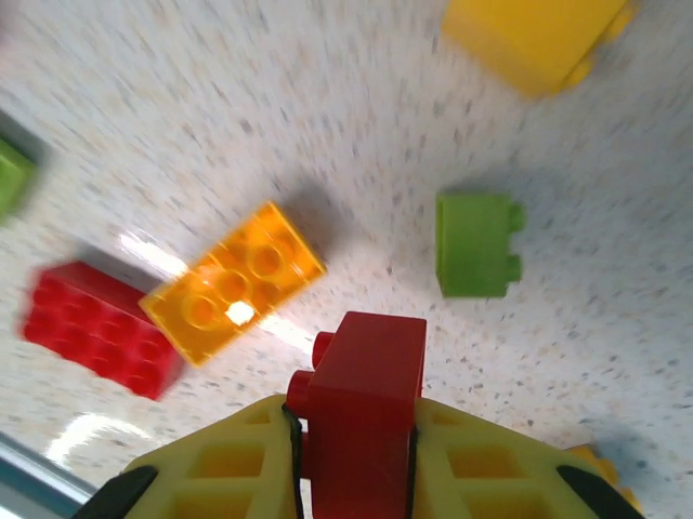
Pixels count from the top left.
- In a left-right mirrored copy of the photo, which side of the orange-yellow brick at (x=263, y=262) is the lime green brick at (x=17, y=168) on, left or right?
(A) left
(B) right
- B
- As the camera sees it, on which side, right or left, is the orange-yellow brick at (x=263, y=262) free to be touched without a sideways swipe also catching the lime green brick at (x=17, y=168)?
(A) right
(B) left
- A
